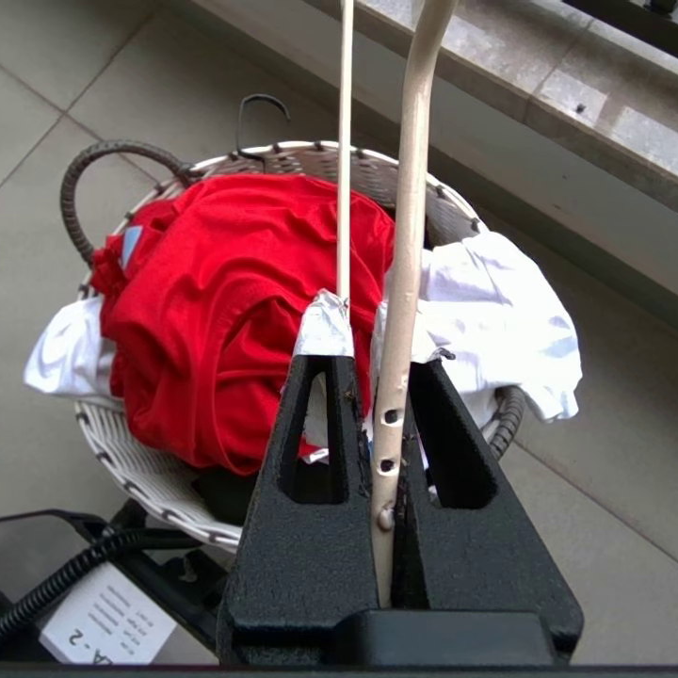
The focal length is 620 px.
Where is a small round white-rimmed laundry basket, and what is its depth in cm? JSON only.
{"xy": [153, 476], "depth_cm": 52.2}
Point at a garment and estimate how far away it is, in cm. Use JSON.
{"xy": [224, 271], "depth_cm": 42.2}
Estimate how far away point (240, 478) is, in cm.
47.8
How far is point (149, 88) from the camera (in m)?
0.983
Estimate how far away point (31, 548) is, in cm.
56.9
